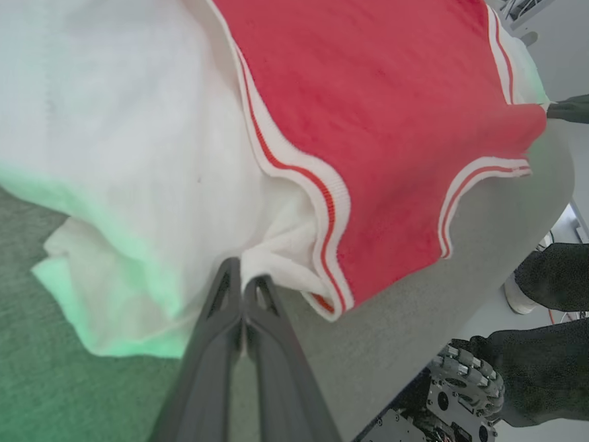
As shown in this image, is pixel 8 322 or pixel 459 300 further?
pixel 459 300

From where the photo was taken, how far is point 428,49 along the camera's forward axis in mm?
257

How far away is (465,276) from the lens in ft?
0.771

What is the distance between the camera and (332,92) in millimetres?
180

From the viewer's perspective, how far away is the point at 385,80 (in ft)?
0.688

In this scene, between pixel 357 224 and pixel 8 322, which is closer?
pixel 8 322

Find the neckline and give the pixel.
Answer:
(471, 180)

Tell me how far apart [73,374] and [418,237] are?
0.185 metres

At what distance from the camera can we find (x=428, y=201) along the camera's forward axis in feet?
0.701

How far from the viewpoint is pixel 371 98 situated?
0.196 metres

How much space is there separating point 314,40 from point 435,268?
0.155 meters

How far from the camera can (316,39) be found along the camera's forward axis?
0.184m

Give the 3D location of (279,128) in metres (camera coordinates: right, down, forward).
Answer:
(-0.007, -0.044, 0.152)

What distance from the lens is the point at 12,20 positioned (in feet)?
0.318

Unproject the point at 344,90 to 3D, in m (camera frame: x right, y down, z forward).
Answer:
(0.027, -0.073, 0.186)

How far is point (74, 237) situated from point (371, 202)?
0.446 feet

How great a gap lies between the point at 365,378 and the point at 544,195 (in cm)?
29.6
